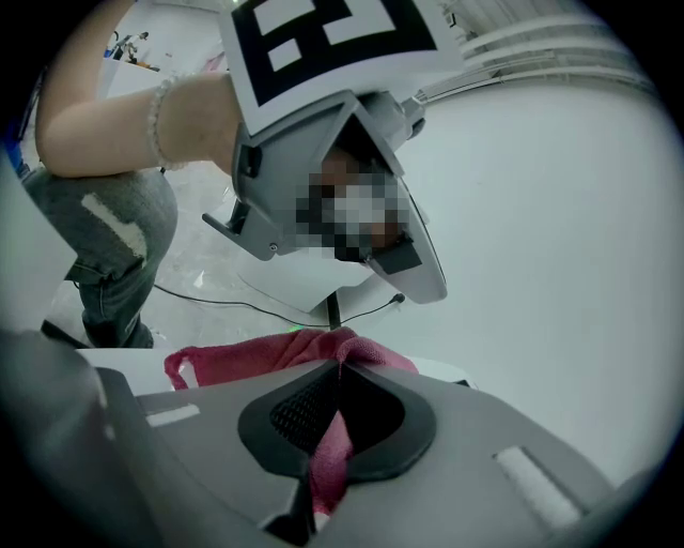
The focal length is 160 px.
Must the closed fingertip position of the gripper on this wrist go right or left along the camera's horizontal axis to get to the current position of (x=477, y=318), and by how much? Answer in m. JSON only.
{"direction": "right", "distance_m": 0.405}

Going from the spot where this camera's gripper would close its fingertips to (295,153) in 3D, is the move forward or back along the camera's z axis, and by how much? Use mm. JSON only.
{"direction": "back", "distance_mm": 48}

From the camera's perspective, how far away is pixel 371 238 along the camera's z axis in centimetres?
8.9

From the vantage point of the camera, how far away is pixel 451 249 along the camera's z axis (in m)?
0.555

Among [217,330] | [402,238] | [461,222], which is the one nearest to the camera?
[402,238]

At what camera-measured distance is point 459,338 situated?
0.400m

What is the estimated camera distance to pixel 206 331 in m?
0.448

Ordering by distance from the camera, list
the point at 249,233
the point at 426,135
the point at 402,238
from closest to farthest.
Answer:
1. the point at 402,238
2. the point at 249,233
3. the point at 426,135

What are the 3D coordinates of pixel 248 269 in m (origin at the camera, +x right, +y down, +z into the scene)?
(-0.404, -0.027, 0.640)

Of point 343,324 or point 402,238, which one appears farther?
point 343,324

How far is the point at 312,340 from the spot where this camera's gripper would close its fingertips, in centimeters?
1.5

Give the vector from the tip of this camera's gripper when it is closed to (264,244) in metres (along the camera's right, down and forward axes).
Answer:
(-0.054, -0.077, 0.011)

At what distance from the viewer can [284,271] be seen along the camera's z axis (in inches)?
25.24

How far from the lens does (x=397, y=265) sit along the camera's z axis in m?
0.099

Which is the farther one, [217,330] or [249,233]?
[217,330]

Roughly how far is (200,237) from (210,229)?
8.5 cm

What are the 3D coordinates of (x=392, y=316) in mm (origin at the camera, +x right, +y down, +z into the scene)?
(205, 164, 622)

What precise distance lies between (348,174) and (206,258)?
0.819m

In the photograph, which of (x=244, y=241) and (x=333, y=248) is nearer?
(x=333, y=248)

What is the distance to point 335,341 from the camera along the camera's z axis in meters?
0.106

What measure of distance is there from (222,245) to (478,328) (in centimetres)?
109.7

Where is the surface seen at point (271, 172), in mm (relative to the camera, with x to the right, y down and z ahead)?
(-34, -50, 67)

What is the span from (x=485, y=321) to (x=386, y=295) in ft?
1.323

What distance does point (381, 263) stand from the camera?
0.325 ft

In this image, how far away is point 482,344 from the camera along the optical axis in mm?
340

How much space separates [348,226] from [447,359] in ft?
1.699

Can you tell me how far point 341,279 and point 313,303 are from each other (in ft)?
0.651
